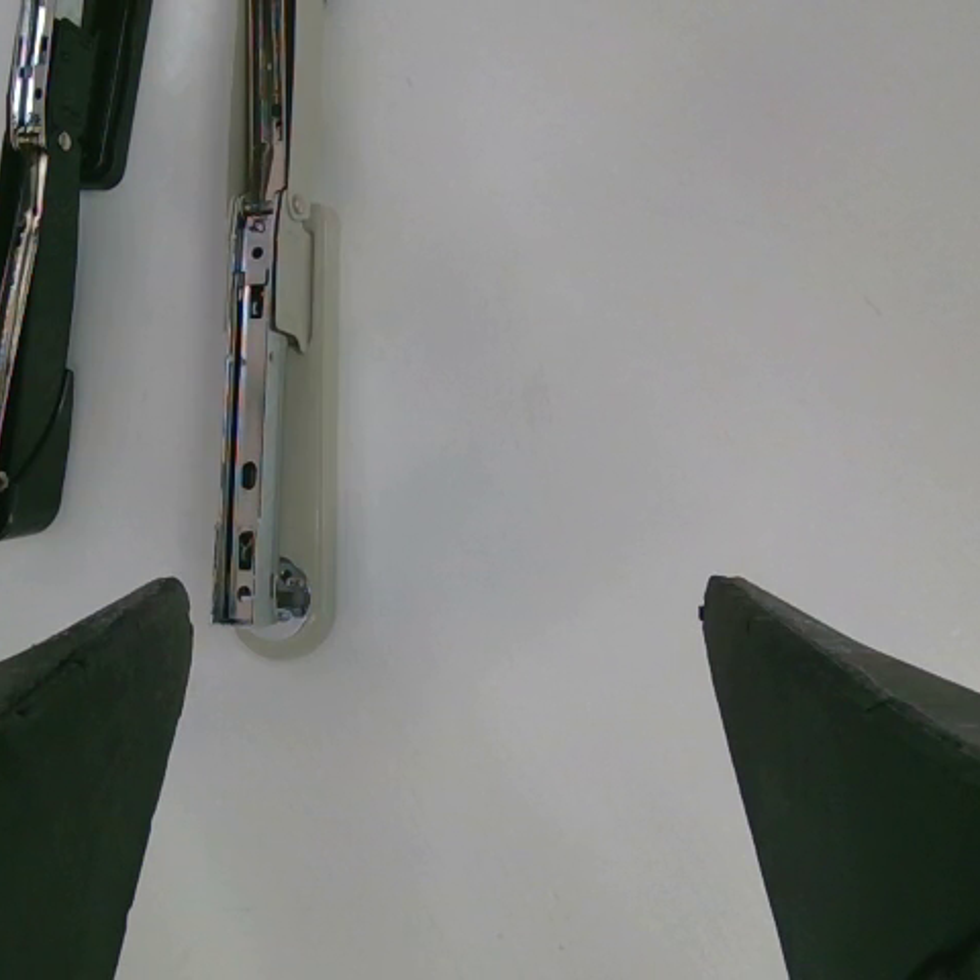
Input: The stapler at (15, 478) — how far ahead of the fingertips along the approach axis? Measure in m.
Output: 0.121
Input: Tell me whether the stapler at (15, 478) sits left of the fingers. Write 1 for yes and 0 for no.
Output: 1
